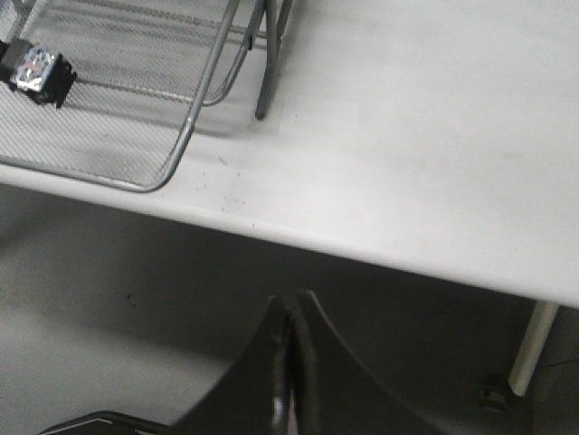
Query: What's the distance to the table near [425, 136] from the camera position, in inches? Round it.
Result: about 17 in
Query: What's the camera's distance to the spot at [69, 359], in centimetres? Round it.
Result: about 112 cm
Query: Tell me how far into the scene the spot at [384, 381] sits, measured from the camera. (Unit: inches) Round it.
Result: about 42 in
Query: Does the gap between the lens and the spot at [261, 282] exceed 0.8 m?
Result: yes
